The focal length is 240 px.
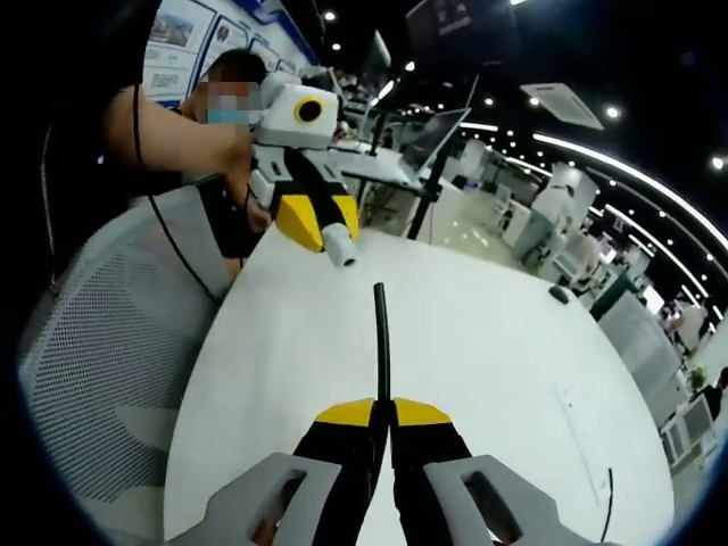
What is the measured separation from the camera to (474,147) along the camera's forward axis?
474.8cm

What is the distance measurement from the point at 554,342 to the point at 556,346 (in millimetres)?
12

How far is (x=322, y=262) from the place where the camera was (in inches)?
17.79

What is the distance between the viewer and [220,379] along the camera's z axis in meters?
0.213

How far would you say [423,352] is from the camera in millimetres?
342

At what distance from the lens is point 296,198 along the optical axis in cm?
16.6

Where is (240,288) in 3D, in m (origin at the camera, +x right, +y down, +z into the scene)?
(-0.204, 0.010, 0.331)

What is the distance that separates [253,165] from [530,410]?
19.33 inches

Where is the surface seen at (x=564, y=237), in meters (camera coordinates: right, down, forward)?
(2.733, -0.638, 2.600)

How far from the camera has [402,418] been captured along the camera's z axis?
8.5cm

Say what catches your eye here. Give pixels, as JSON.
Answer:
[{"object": "cable", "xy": [381, 341]}]

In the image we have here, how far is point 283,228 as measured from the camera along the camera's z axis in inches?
6.61

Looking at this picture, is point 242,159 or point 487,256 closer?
point 242,159

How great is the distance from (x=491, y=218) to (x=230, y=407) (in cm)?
523.7

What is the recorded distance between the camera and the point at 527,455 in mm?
218

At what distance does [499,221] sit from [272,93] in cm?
502.5

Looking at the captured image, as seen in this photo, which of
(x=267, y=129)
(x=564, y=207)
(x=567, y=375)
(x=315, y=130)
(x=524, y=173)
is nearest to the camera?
(x=267, y=129)

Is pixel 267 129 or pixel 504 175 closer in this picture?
pixel 267 129
